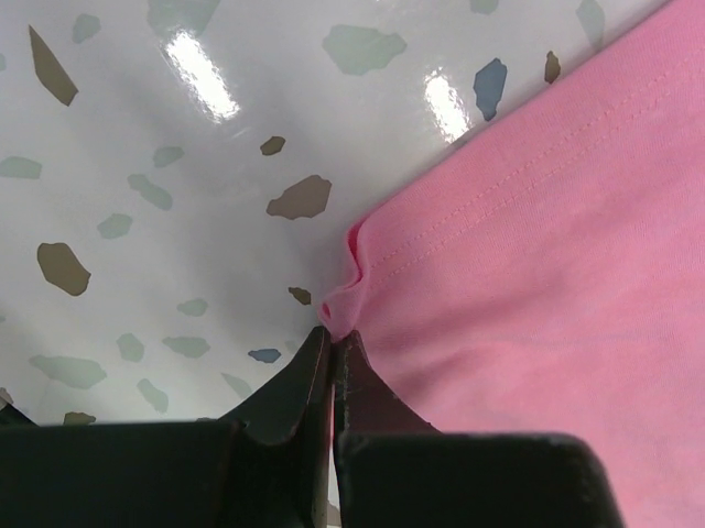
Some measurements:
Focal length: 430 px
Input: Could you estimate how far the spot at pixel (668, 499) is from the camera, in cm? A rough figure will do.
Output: The spot at pixel (668, 499) lies at roughly 20cm from the camera.
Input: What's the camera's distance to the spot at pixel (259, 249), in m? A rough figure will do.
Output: The spot at pixel (259, 249) appears at a camera distance of 0.14m.
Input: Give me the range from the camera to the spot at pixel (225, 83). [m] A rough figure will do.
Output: The camera is separated from the spot at pixel (225, 83) by 0.12m.
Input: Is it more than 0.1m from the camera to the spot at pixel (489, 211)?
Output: yes
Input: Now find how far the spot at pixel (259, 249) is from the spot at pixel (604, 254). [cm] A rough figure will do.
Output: The straight-line distance between the spot at pixel (604, 254) and the spot at pixel (259, 249) is 11cm.
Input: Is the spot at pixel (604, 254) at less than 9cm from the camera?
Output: no
